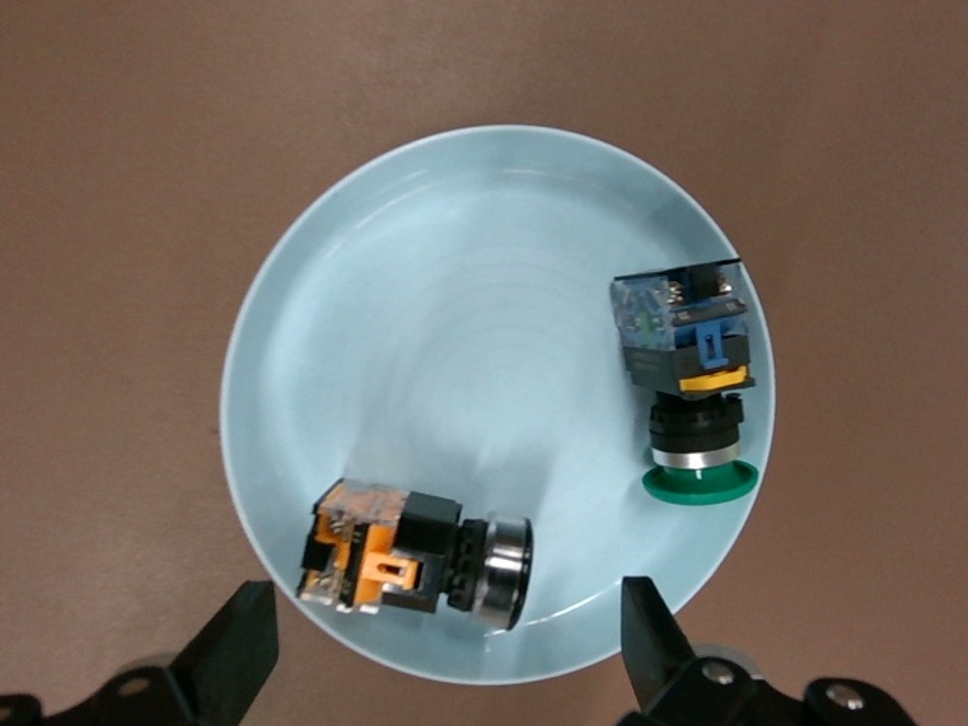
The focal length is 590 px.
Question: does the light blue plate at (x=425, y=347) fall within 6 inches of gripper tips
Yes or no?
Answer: yes

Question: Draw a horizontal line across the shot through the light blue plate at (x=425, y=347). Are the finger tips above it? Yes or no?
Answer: no

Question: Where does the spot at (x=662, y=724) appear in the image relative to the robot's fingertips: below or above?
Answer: below

